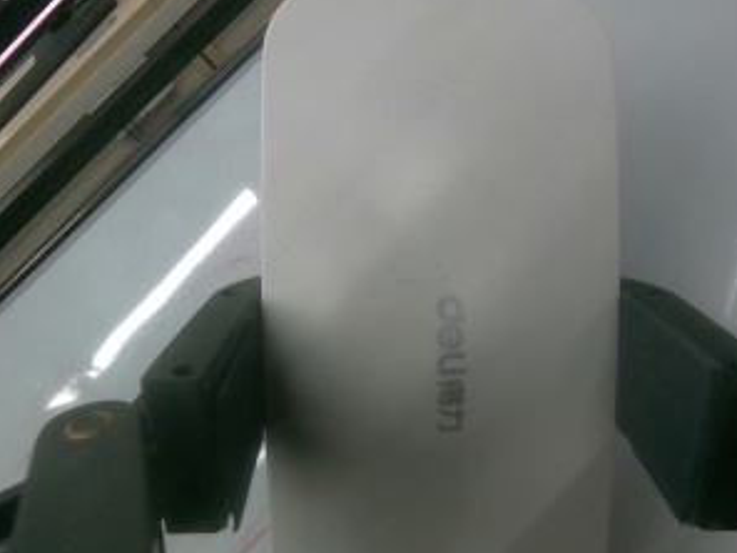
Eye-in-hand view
What distance is there between point x=329, y=63 and point x=439, y=310 (cm)? Roughly is fine. about 5 cm
What distance is there between the white eraser seen at x=436, y=290 and point x=41, y=464 (cm)? Roughly is fine. about 6 cm
What distance is there between point x=511, y=359 and point x=61, y=165 (cm)? Roughly is fine. about 114 cm
What distance is there between point x=431, y=472 and point x=125, y=113 (cm)? Roughly is fine. about 119 cm
Is it the case that the white eraser seen at x=436, y=290 is closer to the camera than point x=61, y=165? yep
I need the depth offset of point x=125, y=113 relative to point x=439, y=310, please. In cm, please. Roughly is fine. about 102 cm
